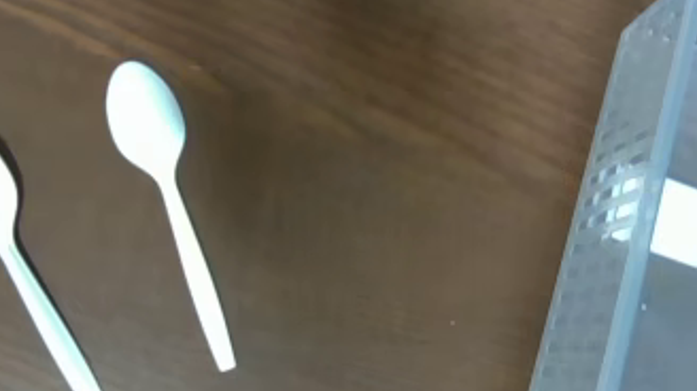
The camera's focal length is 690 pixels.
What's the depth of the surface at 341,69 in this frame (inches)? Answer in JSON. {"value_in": 15.2}
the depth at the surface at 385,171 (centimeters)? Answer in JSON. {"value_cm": 38.0}
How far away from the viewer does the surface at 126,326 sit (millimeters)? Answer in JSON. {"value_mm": 334}
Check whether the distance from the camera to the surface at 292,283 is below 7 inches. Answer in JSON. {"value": false}
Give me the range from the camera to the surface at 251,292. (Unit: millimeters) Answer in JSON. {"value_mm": 351}
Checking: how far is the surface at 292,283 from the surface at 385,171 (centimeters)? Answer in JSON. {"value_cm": 8.0}
